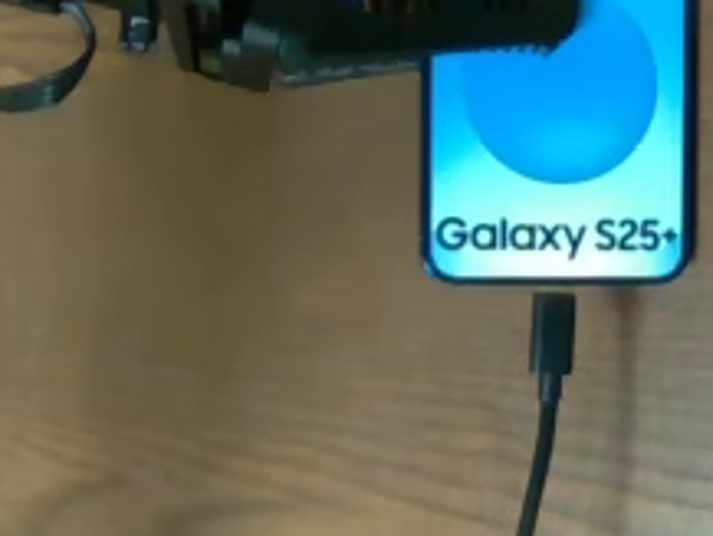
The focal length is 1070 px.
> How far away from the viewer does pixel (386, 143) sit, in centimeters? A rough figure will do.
37 centimeters
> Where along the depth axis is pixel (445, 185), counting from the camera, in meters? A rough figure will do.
0.30 meters
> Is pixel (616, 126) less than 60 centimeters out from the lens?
yes
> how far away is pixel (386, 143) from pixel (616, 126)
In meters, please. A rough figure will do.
0.10 meters
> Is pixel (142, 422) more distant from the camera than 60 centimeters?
no
